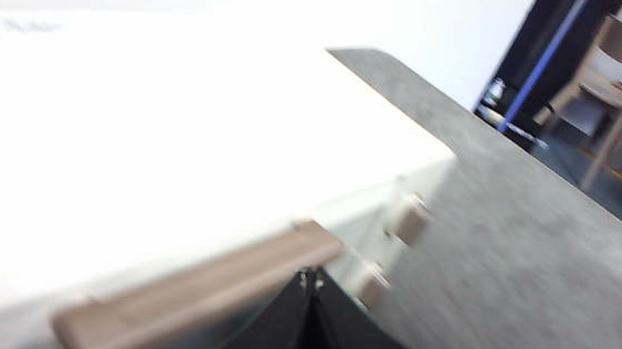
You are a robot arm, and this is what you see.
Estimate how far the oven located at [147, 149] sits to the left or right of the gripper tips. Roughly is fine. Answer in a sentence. Taken left-right from the claw, the oven located at [147, 149] is located 8 cm to the left.
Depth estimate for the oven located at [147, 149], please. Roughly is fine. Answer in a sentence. From the viewpoint of this photo, the oven located at [147, 149] is 26 cm away.
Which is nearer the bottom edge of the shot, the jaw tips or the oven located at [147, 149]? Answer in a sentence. The jaw tips are nearer the bottom of the shot than the oven located at [147, 149].
